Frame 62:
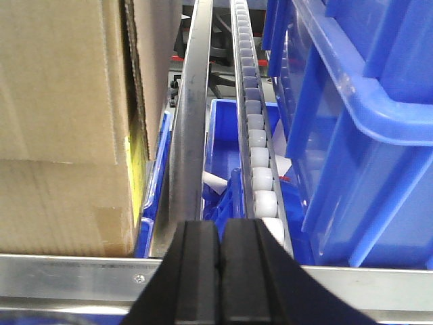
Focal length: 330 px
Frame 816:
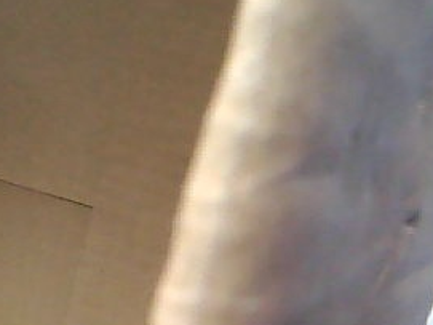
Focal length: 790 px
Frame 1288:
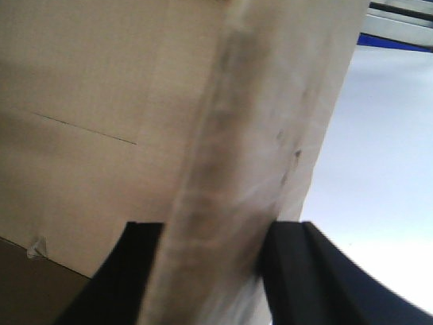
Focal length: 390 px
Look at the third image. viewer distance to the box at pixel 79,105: 13.9 inches.
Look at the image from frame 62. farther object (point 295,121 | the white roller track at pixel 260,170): The white roller track at pixel 260,170.
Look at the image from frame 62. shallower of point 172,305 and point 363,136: Point 172,305.
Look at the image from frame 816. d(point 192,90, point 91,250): 3.3 inches.
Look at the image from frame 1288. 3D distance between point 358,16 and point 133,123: 8.5 inches.
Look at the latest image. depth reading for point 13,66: 15.0 inches.
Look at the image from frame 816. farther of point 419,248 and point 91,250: Point 91,250.
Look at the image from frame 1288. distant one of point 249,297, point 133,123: Point 133,123.
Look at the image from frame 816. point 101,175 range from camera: 13.6 inches.
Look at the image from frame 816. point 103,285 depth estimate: 13.5 inches.
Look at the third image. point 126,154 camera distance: 13.6 inches.
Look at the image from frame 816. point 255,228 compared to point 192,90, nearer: Point 255,228.
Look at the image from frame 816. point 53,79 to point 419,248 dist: 9.5 inches.
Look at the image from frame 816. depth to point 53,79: 14.0 inches.
